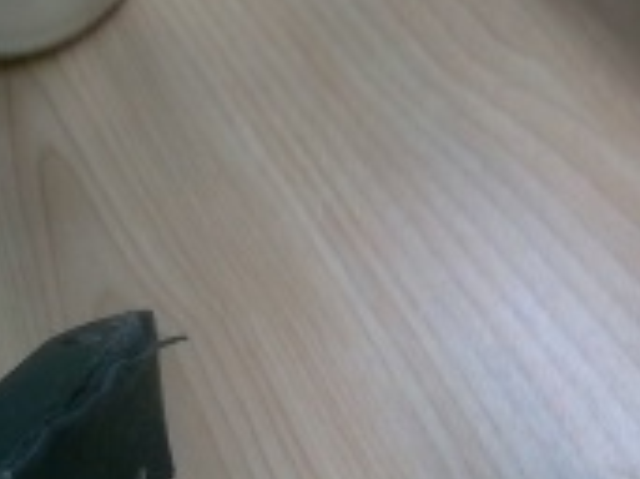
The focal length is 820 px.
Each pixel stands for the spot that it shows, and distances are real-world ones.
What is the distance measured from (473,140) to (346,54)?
52mm

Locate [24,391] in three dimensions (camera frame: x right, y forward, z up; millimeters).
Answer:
(-27, 79, -14)

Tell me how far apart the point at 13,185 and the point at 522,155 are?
142 mm

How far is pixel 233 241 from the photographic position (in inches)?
8.29

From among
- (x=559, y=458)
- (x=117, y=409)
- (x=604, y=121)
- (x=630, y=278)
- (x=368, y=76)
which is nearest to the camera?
(x=117, y=409)

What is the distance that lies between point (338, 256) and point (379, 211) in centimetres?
1.6

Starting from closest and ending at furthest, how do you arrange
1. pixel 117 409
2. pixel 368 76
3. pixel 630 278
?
pixel 117 409
pixel 630 278
pixel 368 76

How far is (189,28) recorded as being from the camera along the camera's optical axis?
0.877 feet

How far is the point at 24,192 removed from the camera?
239 millimetres

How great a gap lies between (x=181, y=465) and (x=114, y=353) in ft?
0.321

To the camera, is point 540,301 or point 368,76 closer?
point 540,301

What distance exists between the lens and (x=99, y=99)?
0.256m

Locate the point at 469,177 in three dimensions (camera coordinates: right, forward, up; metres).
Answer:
(0.038, 0.205, 0.016)

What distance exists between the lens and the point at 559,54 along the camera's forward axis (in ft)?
0.734

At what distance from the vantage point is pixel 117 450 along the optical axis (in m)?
0.083

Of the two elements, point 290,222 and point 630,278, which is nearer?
point 630,278

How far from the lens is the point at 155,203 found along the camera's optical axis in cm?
22.5

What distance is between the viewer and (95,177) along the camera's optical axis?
236 millimetres

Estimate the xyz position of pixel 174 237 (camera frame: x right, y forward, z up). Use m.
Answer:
(-0.037, 0.216, 0.000)

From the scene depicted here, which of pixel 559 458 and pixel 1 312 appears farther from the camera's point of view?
pixel 1 312

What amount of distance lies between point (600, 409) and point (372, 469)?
49 mm

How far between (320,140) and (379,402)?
0.266ft

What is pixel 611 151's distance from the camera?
7.85 inches
